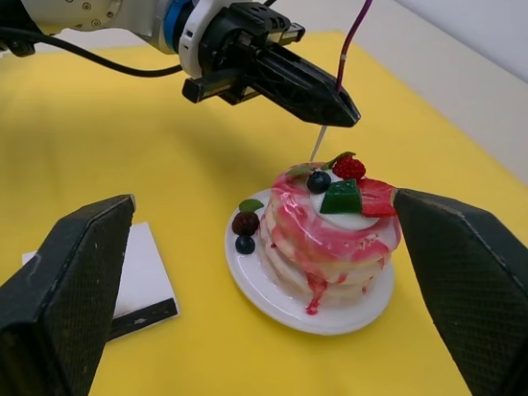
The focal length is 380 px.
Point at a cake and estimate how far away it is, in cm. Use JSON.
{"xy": [330, 233], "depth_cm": 19.8}
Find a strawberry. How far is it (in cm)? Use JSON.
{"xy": [377, 194], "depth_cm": 20.6}
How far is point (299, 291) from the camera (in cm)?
22.4
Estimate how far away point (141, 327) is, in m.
0.22
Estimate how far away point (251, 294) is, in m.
0.24
